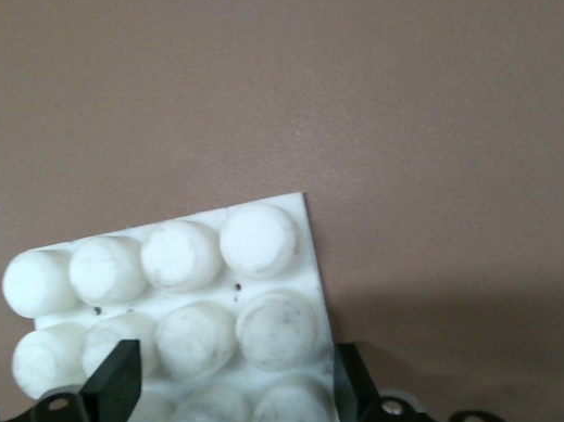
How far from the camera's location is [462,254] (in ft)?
0.537

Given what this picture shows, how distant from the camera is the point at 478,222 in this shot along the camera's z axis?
163 mm

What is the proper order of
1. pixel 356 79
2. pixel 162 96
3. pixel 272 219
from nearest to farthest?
1. pixel 272 219
2. pixel 356 79
3. pixel 162 96

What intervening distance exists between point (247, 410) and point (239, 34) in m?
0.161

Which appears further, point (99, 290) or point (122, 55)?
point (122, 55)

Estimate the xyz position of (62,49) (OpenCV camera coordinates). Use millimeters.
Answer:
(-115, -85, 214)

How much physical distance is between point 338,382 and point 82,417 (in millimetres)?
80

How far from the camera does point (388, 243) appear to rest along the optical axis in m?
0.170

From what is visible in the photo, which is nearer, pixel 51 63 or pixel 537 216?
pixel 537 216

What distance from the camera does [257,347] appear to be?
6.09 inches

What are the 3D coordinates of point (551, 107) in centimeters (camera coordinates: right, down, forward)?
(10.1, -3.9, 16.0)

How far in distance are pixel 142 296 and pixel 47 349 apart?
4.2cm

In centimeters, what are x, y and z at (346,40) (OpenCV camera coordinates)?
(2.7, -7.3, 17.9)

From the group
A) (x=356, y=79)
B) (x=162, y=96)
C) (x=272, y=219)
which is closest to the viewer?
(x=272, y=219)

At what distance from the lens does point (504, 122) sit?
0.163 meters

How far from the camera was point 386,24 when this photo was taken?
17.6cm

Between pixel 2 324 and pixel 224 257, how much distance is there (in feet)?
0.449

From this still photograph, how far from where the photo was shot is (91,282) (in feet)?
0.551

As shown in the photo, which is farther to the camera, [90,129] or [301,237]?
[90,129]

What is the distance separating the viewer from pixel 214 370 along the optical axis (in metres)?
0.160

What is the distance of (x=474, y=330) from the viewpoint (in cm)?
16.1

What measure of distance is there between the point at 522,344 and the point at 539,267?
29 mm

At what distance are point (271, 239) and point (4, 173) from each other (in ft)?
0.522
